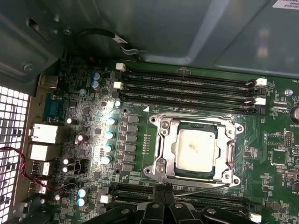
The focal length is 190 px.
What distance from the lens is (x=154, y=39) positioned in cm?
16.6

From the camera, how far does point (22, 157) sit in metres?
0.129

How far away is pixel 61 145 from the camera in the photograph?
0.200 m

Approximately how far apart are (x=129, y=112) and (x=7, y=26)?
124 millimetres

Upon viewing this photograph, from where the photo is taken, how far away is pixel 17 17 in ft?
0.361

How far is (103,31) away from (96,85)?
0.061 metres

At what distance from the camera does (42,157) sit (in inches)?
6.78

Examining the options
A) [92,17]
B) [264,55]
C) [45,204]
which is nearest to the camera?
[92,17]

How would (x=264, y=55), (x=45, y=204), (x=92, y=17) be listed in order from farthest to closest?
(x=45, y=204)
(x=264, y=55)
(x=92, y=17)

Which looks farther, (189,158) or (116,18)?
(189,158)

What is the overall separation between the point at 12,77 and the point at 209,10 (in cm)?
15.2

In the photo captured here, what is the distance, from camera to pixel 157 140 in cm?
19.6

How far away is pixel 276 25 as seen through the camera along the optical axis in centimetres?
12.3

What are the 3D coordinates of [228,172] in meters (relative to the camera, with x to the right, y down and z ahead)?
(0.083, 0.060, 0.191)

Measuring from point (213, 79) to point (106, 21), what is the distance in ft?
0.412

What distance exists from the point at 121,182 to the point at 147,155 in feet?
0.131

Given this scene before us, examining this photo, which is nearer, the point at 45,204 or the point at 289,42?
the point at 289,42

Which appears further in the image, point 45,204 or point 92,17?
point 45,204

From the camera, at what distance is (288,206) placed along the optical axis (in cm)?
19.3

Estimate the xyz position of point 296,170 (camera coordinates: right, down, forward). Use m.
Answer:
(0.159, 0.060, 0.197)

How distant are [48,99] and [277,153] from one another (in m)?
0.253

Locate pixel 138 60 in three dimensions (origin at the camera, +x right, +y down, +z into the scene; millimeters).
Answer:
(-11, -61, 209)

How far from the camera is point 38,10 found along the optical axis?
125 mm
